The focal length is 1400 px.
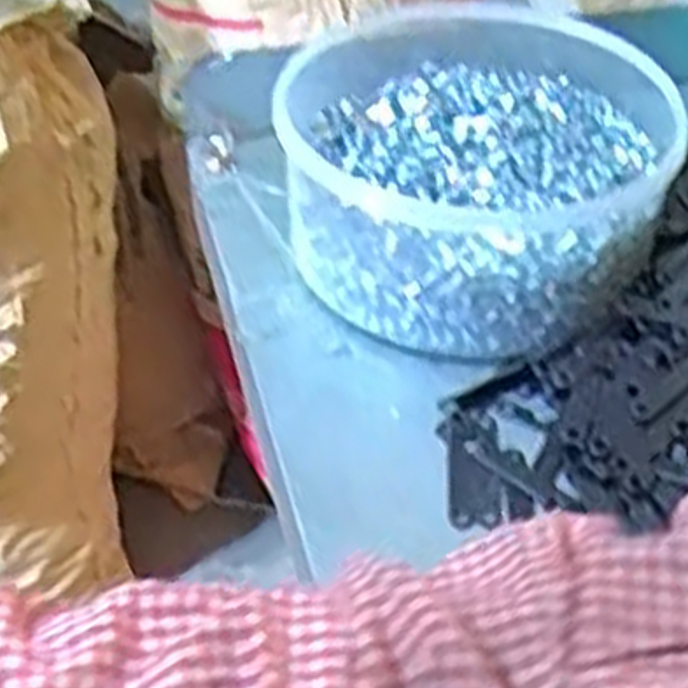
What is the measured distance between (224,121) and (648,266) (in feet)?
0.677

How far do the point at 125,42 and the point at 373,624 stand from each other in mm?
1311

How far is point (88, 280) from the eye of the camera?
1.258 metres

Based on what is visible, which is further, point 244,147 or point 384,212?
point 244,147

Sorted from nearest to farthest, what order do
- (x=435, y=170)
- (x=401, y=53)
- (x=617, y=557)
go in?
(x=617, y=557), (x=435, y=170), (x=401, y=53)

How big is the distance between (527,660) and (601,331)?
235 millimetres

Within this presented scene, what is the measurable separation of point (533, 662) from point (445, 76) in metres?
0.334

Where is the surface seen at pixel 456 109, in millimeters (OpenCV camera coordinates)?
(44, -92, 552)

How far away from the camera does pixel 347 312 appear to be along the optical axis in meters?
0.515

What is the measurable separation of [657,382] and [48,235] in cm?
81.6

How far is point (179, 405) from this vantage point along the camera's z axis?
1.640 m

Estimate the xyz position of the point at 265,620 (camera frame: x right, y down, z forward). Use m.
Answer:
(-0.017, 0.059, 0.297)

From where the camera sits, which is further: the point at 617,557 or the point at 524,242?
the point at 524,242

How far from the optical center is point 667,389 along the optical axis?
0.477 m

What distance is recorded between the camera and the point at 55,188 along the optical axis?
3.931ft

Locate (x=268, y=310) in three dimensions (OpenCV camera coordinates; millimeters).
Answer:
(-28, -12, 534)

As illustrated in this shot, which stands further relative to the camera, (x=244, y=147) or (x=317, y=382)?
(x=244, y=147)

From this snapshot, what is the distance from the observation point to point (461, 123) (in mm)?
546

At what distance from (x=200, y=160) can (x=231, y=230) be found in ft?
0.182

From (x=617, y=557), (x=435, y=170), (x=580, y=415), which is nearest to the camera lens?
(x=617, y=557)

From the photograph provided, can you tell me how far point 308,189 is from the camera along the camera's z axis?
517mm

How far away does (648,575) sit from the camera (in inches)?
11.19

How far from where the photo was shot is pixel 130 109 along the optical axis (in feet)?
4.780
